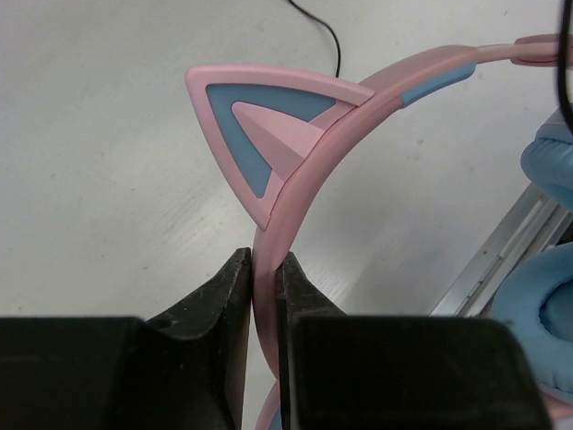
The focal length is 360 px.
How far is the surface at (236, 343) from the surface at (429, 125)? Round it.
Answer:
I get 31 centimeters.
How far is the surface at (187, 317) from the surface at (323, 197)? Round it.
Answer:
I get 25 centimeters.
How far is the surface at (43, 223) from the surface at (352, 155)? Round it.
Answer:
I get 26 centimeters.
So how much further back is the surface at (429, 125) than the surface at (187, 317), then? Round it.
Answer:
My estimate is 27 centimeters.
